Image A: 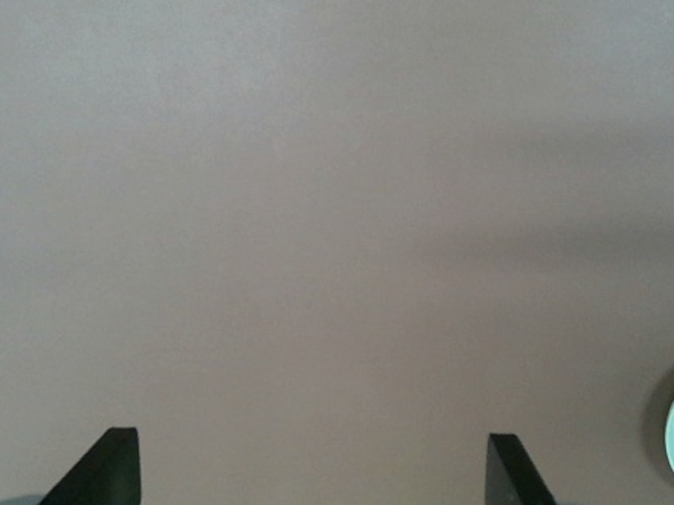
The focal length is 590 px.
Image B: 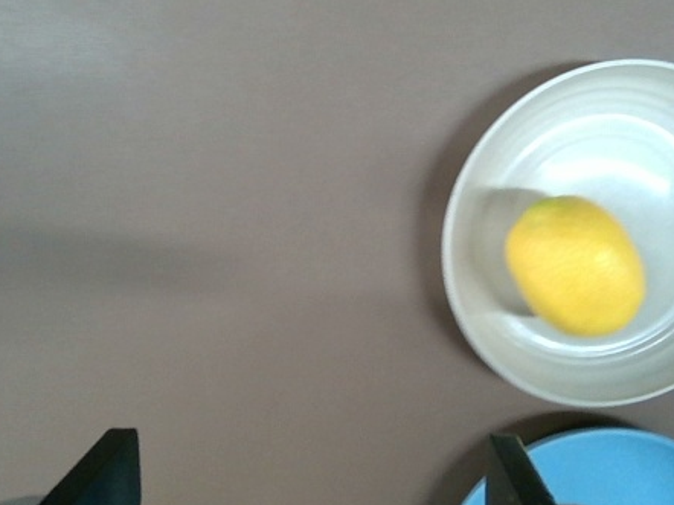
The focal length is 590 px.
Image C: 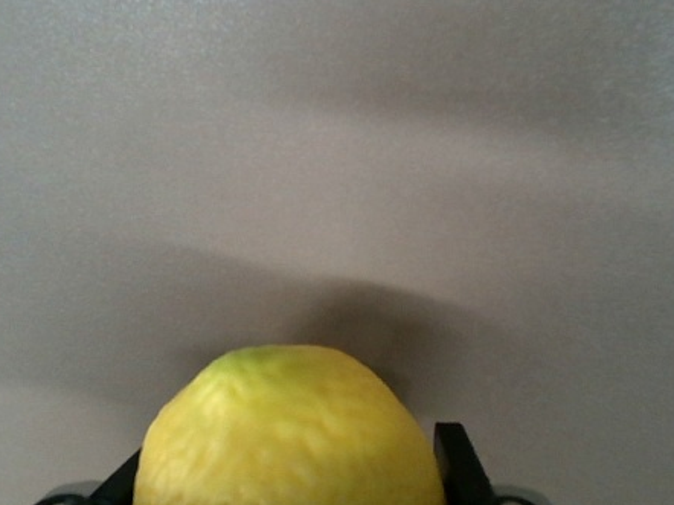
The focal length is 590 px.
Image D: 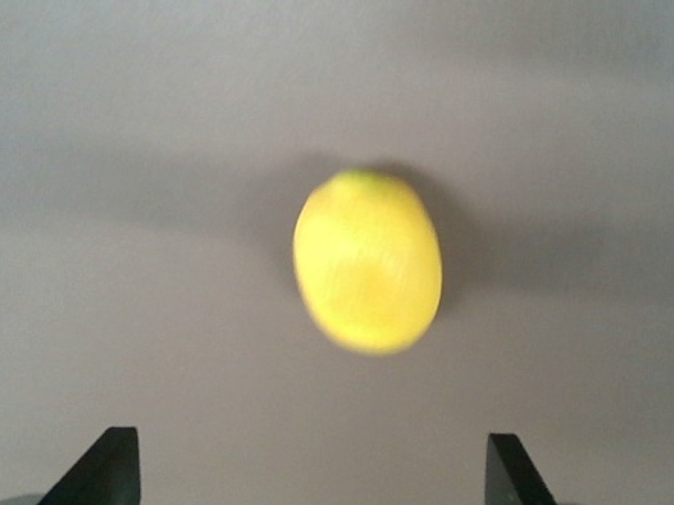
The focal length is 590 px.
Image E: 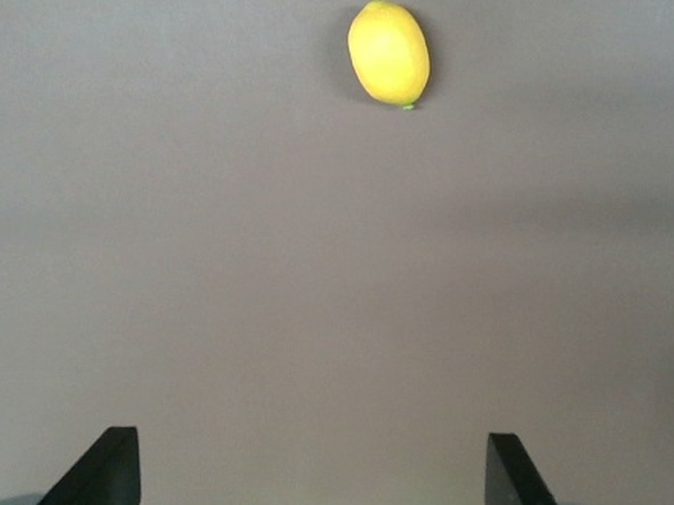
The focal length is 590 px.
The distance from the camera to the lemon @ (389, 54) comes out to 47 cm.
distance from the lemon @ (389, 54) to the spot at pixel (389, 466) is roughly 45 cm
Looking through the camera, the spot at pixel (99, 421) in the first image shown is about 68 cm away.
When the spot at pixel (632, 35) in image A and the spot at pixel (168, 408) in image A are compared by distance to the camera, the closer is the spot at pixel (632, 35) in image A.
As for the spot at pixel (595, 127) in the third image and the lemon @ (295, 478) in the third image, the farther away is the spot at pixel (595, 127) in the third image.
